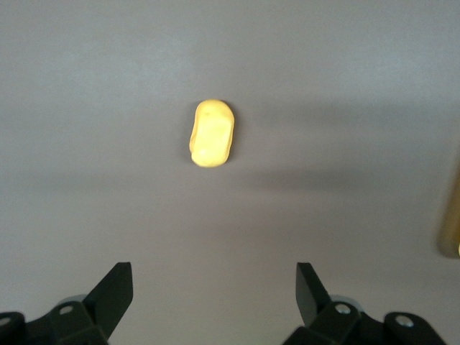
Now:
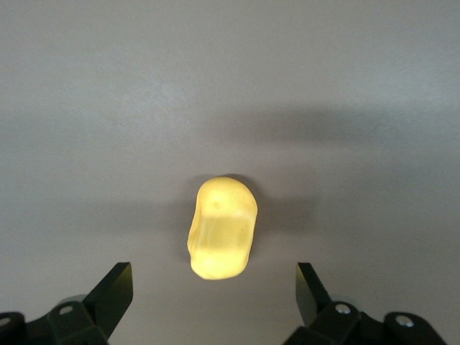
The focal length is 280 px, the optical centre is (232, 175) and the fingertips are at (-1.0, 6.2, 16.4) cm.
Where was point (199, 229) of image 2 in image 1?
[196, 131]
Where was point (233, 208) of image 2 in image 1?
[219, 116]
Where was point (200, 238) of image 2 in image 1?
[197, 136]
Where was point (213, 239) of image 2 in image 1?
[205, 136]
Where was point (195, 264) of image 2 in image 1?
[194, 155]
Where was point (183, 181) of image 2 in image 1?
[186, 105]
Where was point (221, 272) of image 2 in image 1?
[211, 158]
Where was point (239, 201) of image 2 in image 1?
[223, 112]
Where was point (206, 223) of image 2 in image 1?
[201, 125]
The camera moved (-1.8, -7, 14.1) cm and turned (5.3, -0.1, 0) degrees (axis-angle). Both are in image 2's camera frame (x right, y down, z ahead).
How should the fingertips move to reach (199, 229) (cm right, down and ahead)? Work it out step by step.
Match in image 1: (196, 131)
Lens distortion: small
Corrected for the turn = (196, 131) rotated by (-5.3, 0.1, 0) degrees = (197, 157)
Disparity in y = 157 - 229 = -72 px
Pixels from centre = 157 - 175 = -18 px
Depth = (focal length * move down - pixels from centre * move ahead) / disparity = (280 * (-7) - (-18) * 14.1) / (-72) = (-1960 - (-253.8)) / (-72) = -1706.2 / (-72) = 23.7 cm
Right of the camera = (x - centre x) * depth / focal length = (199 - 232) * 23.7 / 280 = -2.8 cm
Down from the camera = (y - centre y) * depth / focal length = (229 - 175) * 23.7 / 280 = 4.6 cm
From the fingertips = (right, down, depth) - fingertips = (-2.8, 4.6, 23.7) - (-1.0, 6.2, 16.4) = (-1.8, -1.6, 7.3) cm
Is that point where the fingertips would close? no
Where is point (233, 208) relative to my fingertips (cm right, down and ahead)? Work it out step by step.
Match in image 1: (219, 116)
Lens distortion: small
Corrected for the turn = (219, 116) rotated by (-5.3, 0.1, 0) degrees = (220, 143)
Disparity in y = 143 - 208 = -65 px
Pixels from centre = 143 - 175 = -32 px
Depth = (focal length * move down - pixels from centre * move ahead) / disparity = (280 * (-7) - (-32) * 14.1) / (-65) = (-1960 - (-451.2)) / (-65) = -1508.8 / (-65) = 23.2 cm
Right of the camera = (x - centre x) * depth / focal length = (233 - 232) * 23.2 / 280 = 0.1 cm
Down from the camera = (y - centre y) * depth / focal length = (208 - 175) * 23.2 / 280 = 2.7 cm
From the fingertips = (right, down, depth) - fingertips = (0.1, 2.7, 23.2) - (-1.0, 6.2, 16.4) = (1.1, -3.5, 6.8) cm
Is that point where the fingertips would close? no
